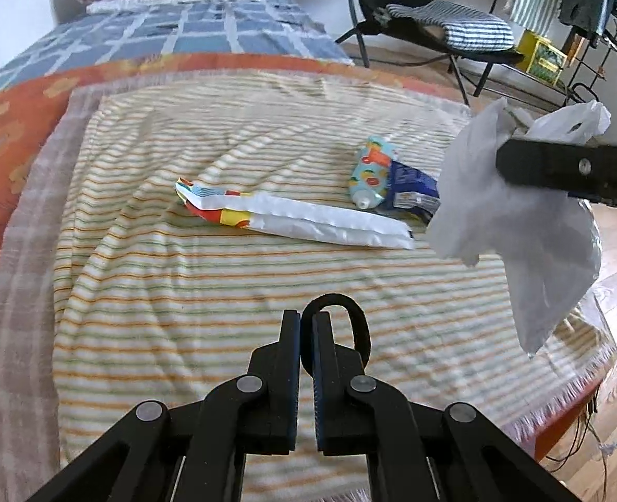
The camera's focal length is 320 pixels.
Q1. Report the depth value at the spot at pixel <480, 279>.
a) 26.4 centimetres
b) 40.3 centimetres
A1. a

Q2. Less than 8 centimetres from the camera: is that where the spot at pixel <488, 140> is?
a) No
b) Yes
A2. a

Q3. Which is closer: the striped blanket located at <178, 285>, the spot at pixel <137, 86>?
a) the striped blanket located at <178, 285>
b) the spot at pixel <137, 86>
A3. a

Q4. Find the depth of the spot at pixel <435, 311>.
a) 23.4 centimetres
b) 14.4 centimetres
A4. a

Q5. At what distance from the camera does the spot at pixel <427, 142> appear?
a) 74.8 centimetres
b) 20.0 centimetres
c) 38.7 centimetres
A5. c

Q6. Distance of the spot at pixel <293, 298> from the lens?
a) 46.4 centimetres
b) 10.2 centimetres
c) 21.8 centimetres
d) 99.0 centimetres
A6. c

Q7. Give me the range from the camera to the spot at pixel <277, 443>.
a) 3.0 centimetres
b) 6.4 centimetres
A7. b

